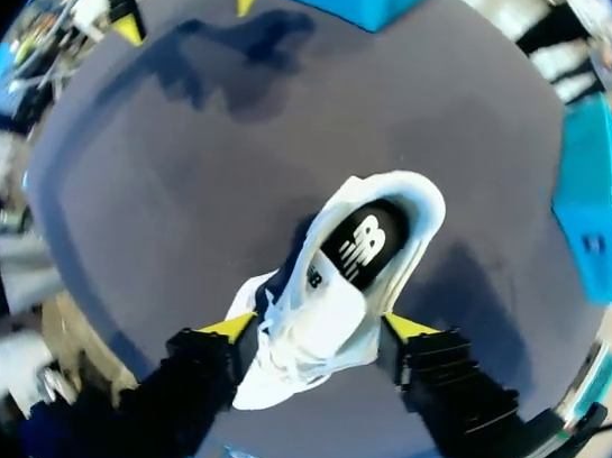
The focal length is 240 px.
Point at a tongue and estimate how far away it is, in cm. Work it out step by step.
Pixel: (335, 311)
Opposite edges: (306, 299), (359, 325)
Apparent span = √((359 - 306)² + (325 - 299)²) = 59 px
Physical span ≈ 3.8 cm
Depth = focal length · physical span / apparent span = 240 · 3.8 / 59 = 15.5 cm
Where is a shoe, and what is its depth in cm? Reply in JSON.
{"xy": [347, 253], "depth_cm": 20.9}
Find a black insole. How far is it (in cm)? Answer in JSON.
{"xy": [373, 234], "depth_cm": 20.7}
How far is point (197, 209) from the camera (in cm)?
24.1
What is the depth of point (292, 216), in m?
0.246
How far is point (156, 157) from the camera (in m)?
0.237
